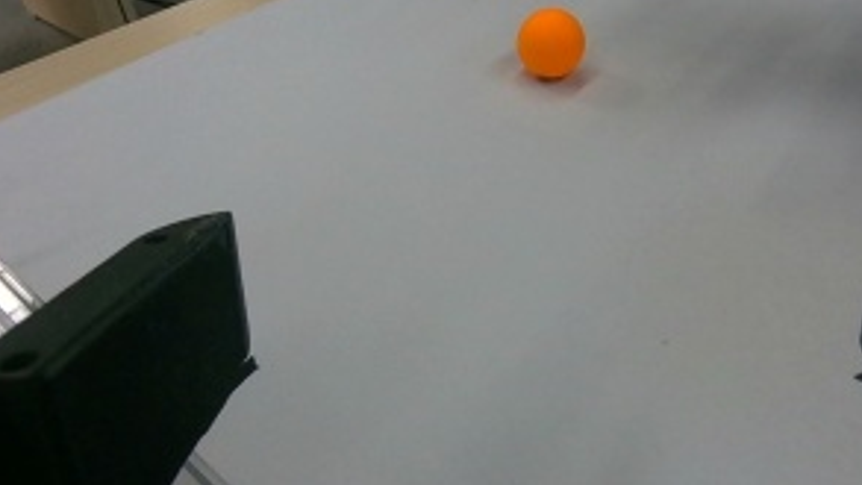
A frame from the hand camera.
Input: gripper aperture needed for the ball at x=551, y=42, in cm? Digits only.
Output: 3.9
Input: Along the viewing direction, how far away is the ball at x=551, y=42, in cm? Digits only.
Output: 36.6
